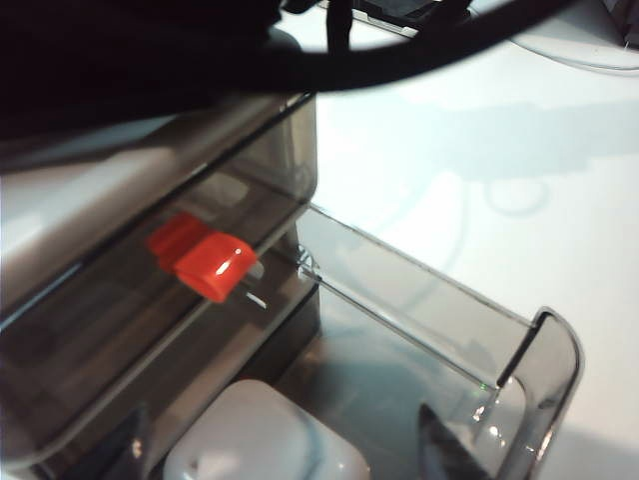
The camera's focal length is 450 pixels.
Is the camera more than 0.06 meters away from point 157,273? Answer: yep
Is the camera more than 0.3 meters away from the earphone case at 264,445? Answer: nope
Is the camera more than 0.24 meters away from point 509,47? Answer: yep
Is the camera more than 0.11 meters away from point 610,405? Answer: yep
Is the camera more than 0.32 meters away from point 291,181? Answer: nope
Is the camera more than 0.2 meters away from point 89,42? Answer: nope
